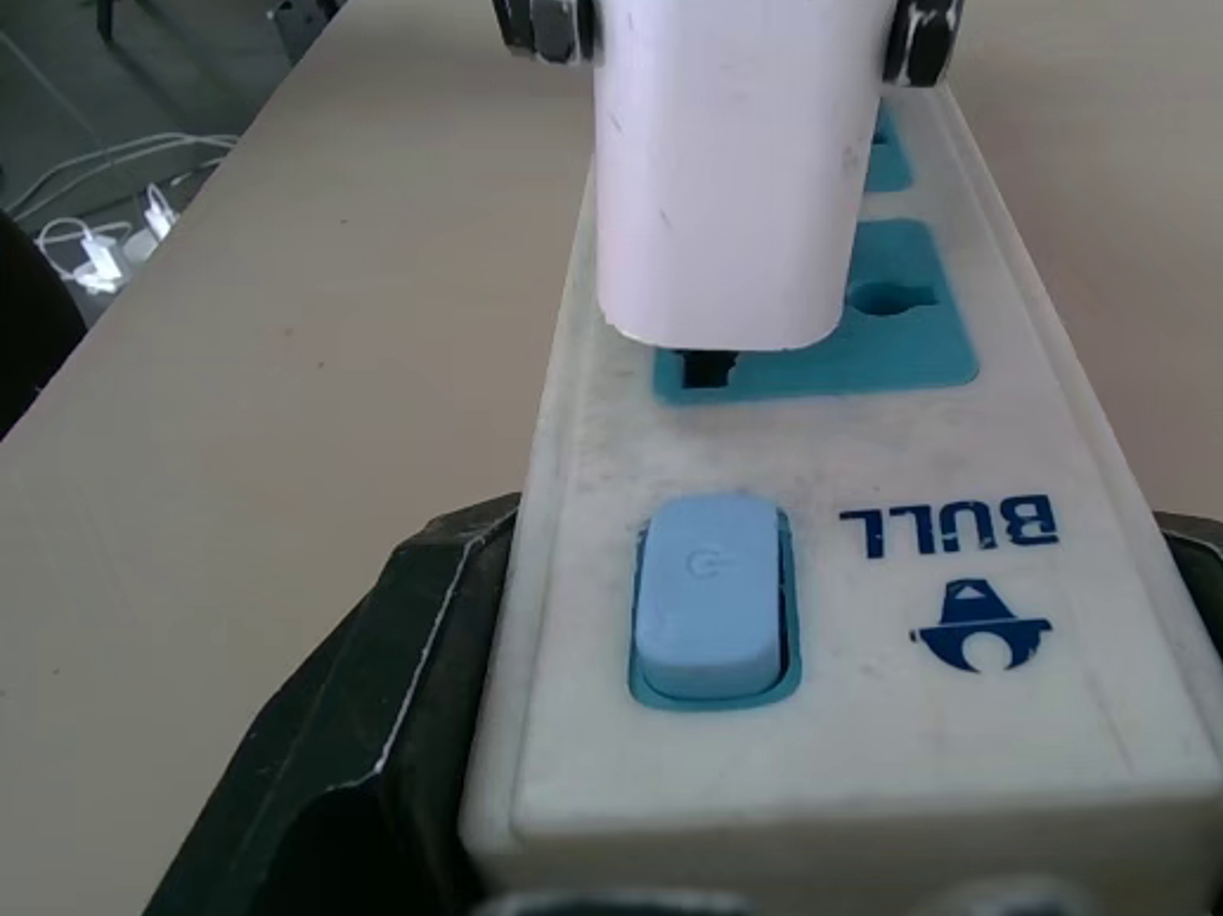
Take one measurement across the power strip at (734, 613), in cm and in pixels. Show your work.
Real size ≈ 5.7 cm
Edge pixels: (486, 701), (1128, 476)
Size in the image = sqrt((1128 - 486)^2 + (701 - 476)^2) = 680 px
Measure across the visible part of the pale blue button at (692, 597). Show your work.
Real size ≈ 1.1 cm
Edge pixels: (637, 597), (779, 597)
Size in the image = 779 - 637 = 142 px
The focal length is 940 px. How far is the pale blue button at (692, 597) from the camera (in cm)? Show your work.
Depth = focal length * real size / size in the image = 940 * 1.1 / 142 = 7.3 cm
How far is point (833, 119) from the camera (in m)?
0.070
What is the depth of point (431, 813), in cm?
6.1
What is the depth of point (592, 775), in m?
0.064
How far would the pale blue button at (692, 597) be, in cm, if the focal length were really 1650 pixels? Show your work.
Depth = focal length * real size / size in the image = 1650 * 1.1 / 142 = 12.8 cm
